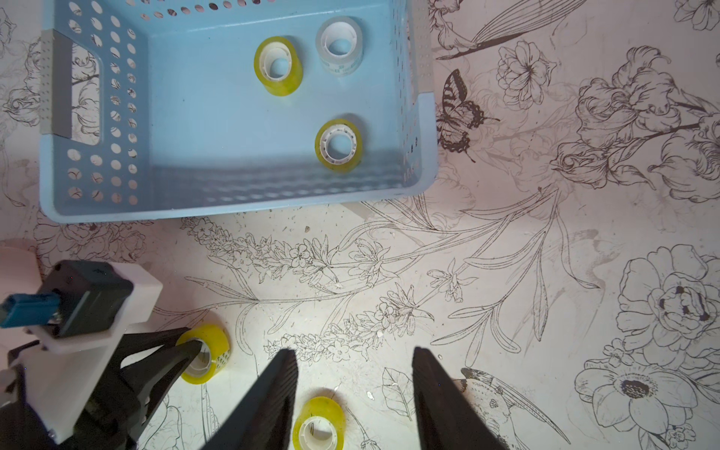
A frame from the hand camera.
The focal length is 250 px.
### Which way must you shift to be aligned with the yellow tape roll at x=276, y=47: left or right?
Left.

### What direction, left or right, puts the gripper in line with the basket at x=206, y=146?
Left.

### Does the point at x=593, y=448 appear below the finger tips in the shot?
Yes.

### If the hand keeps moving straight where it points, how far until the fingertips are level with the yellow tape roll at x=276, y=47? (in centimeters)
23.6 cm.

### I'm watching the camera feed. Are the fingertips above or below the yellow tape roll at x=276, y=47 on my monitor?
Below.

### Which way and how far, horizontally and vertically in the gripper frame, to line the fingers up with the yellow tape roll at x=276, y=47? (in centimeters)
8.1 cm to the left, then 12.0 cm up.

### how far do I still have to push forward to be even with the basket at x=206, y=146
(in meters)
0.213 m.

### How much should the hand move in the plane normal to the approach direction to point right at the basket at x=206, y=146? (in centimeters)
16.1 cm to the left, then 3.4 cm up.

